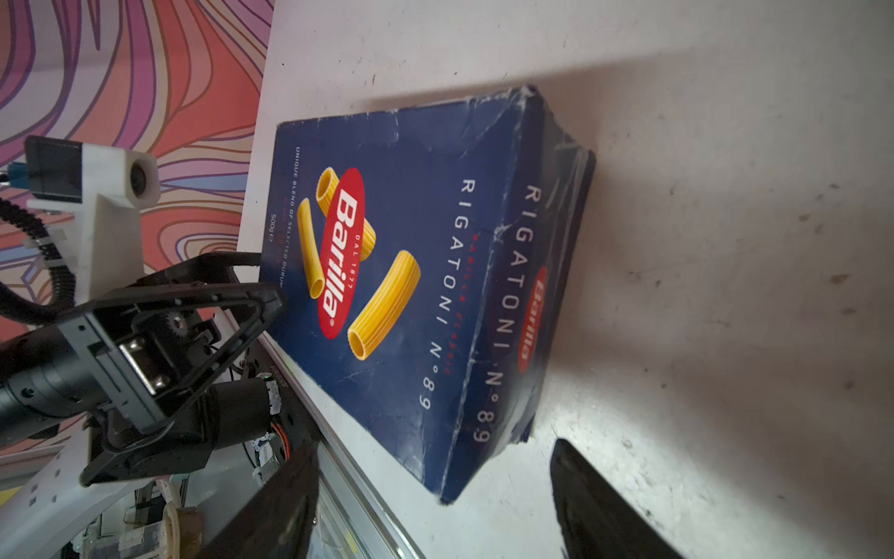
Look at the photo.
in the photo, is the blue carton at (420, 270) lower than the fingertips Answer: no
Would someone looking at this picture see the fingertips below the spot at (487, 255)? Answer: yes
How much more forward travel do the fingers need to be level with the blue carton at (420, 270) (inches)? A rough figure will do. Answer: 2 in
